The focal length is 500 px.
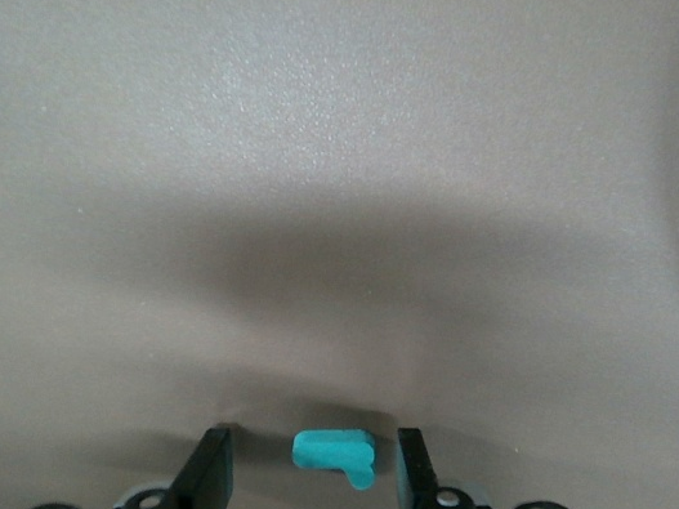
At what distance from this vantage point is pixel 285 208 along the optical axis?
14.6cm

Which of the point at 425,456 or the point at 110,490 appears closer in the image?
the point at 425,456

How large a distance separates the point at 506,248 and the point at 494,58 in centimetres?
5.4

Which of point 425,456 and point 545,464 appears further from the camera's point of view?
point 545,464

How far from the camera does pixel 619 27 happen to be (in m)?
0.140

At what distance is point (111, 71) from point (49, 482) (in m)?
0.129

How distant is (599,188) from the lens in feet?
0.482

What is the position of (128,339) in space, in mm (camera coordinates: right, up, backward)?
(-64, -26, -152)

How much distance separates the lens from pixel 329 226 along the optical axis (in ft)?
0.483

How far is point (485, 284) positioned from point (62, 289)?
0.127 meters

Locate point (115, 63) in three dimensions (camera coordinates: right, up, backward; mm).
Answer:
(-62, 53, -139)

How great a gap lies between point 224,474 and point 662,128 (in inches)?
6.52

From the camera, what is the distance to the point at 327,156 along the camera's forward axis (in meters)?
0.144

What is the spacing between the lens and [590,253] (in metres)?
0.150

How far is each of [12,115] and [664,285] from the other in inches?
7.82

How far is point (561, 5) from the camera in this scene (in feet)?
0.455

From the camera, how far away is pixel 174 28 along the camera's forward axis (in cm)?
13.8

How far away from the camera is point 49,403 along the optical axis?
6.07 inches

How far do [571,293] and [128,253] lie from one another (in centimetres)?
13.4

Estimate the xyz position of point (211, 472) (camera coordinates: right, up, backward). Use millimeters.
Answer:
(-35, -60, -136)
